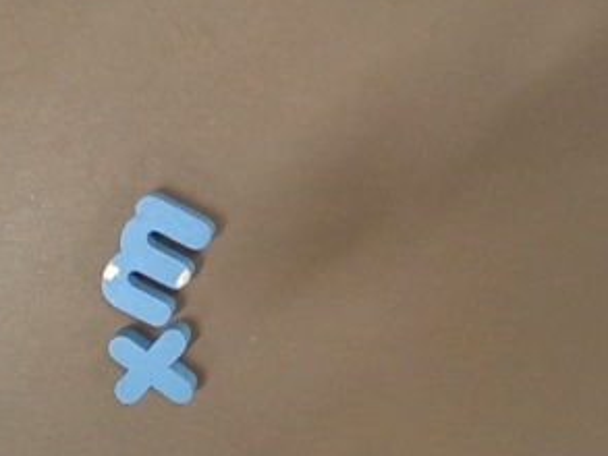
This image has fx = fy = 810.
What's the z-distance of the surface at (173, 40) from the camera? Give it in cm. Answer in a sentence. The range from the camera to the surface at (173, 40) is 23.4 centimeters.
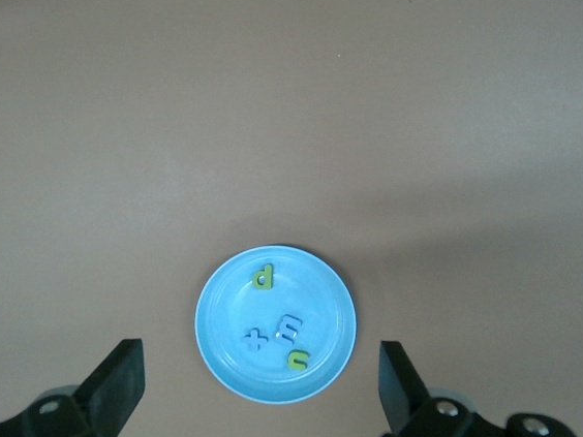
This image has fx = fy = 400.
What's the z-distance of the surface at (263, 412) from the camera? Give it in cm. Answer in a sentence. The range from the camera to the surface at (263, 412) is 53.1 centimeters.
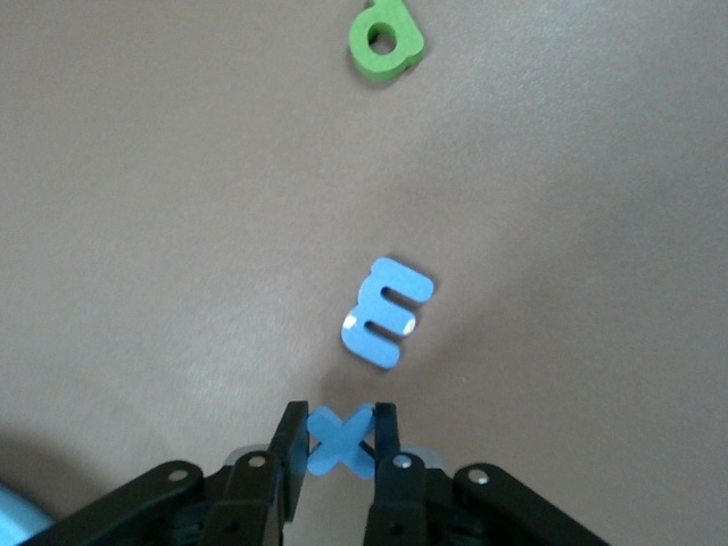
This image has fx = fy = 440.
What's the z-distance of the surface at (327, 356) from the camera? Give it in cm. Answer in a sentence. The range from the camera to the surface at (327, 356) is 17.2 centimeters.
